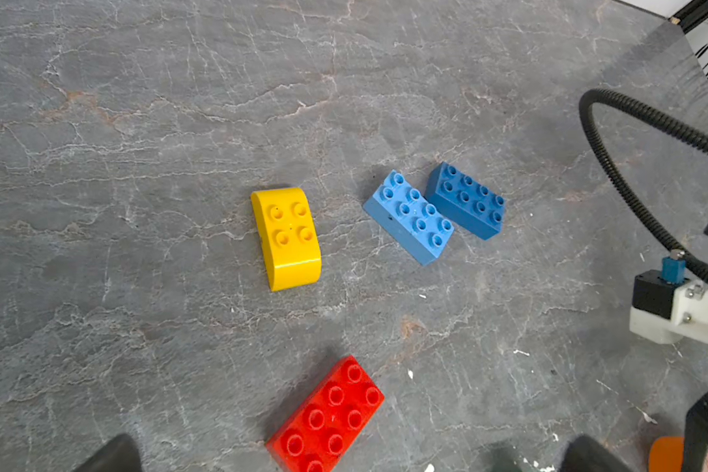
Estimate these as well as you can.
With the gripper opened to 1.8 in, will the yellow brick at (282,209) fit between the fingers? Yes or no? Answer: Yes
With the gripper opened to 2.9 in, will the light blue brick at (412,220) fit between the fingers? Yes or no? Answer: Yes
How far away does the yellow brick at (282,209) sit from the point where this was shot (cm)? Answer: 27.8 cm
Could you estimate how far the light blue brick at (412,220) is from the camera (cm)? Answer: 31.9 cm
